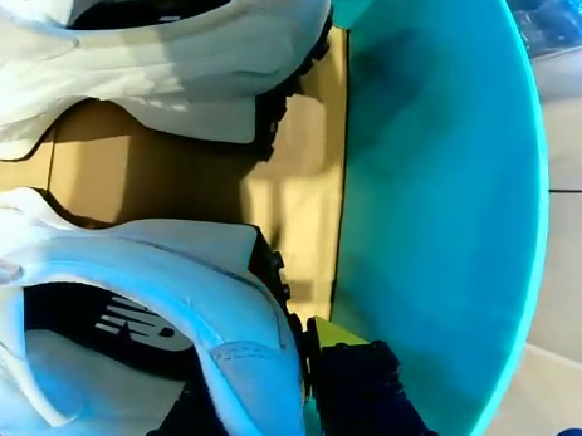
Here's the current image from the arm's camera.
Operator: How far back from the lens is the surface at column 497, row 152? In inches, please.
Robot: 2.7
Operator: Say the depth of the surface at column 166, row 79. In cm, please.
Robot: 9.0
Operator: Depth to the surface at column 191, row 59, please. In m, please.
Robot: 0.082
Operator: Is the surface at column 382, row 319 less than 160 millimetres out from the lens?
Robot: Yes
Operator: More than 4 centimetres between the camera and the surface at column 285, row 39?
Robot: Yes
